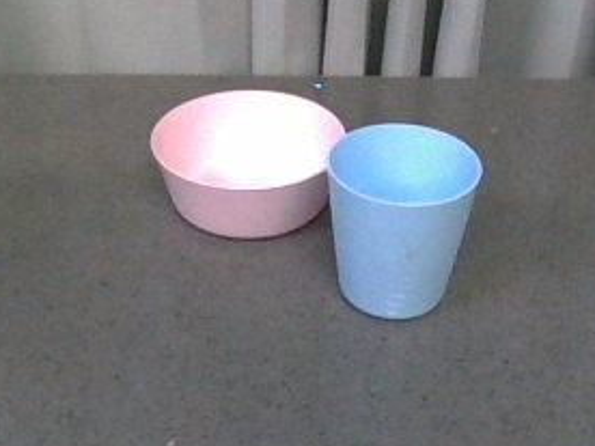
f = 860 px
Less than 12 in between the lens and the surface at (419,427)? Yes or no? No
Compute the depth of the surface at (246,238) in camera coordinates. Around 0.518 m.
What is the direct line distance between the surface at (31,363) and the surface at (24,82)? Around 0.338 m.
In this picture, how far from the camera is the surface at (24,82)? I'd say 0.696 m.
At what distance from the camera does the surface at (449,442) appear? Estimated at 0.394 m.
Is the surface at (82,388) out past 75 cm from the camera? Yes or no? No
